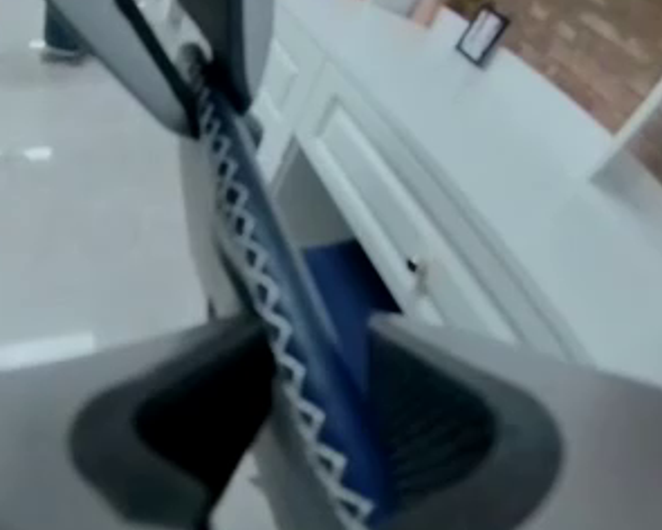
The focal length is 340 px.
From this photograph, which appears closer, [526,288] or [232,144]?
[232,144]

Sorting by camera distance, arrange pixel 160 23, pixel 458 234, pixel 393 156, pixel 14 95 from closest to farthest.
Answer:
pixel 458 234 < pixel 393 156 < pixel 14 95 < pixel 160 23

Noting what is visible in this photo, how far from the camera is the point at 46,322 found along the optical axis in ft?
2.264

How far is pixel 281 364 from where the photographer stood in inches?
4.43

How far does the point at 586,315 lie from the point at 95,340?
918 mm

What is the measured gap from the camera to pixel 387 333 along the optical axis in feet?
0.363

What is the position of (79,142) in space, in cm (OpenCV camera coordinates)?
(-87.1, -36.4, 93.1)

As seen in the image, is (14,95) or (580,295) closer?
(580,295)

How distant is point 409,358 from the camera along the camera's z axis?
9.7 cm

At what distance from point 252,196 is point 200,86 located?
7.2cm

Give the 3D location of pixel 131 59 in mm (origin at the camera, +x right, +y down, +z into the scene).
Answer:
(-81, -76, 103)

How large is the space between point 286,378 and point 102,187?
43.01 inches

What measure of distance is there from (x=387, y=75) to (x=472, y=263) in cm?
30.0

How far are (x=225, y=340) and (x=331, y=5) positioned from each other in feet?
2.445

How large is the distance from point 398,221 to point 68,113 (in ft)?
4.198

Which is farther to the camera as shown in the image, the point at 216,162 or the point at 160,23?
the point at 160,23

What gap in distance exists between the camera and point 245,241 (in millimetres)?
117

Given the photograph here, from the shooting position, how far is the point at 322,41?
1.392 ft

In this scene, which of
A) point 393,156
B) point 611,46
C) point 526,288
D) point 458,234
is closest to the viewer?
point 526,288

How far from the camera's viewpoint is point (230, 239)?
0.392 feet

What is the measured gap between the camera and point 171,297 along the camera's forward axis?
0.874 m

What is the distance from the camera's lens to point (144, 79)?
0.111 meters

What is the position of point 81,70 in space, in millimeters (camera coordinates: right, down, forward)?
(-1095, -761, 1065)
